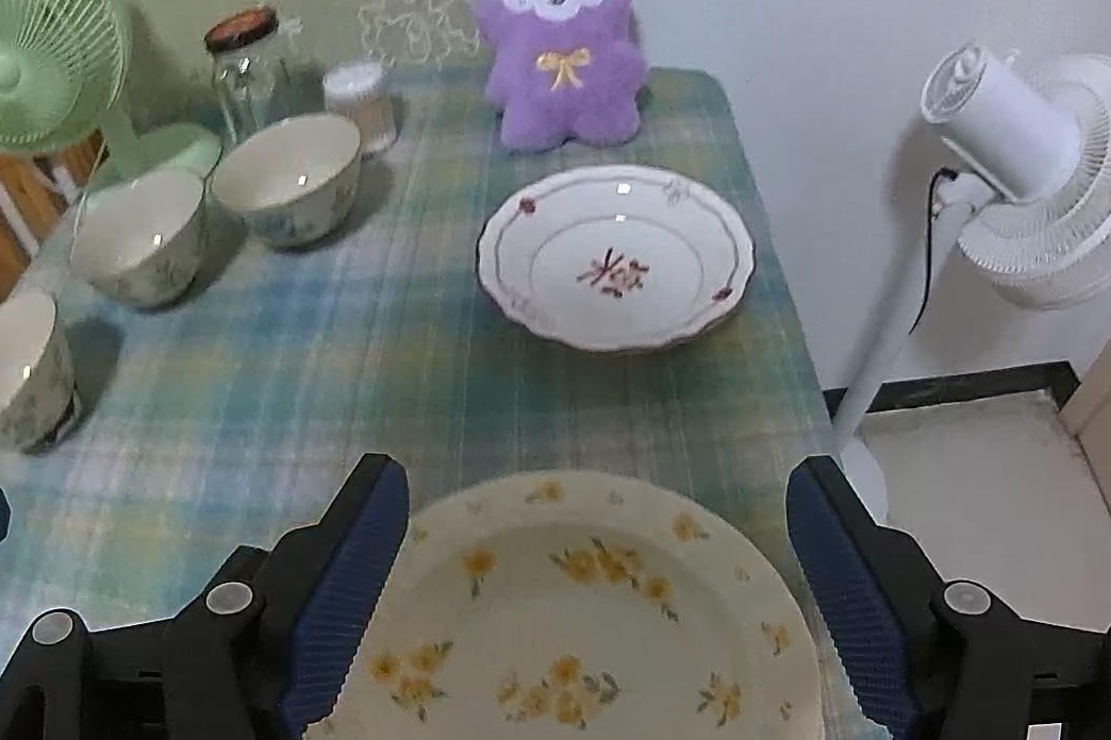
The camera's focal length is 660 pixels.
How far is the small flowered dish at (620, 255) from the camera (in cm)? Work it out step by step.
Real span ≈ 17.3 cm
Edge pixels: (478, 258), (753, 258)
Span in pixels = 753 − 478 = 275 px
Distance from the camera = focal length × real span / span in pixels = 660 × 17.3 / 275 = 41.5 cm
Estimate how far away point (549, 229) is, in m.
0.46
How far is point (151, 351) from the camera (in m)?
0.41
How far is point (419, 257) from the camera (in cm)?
46.4
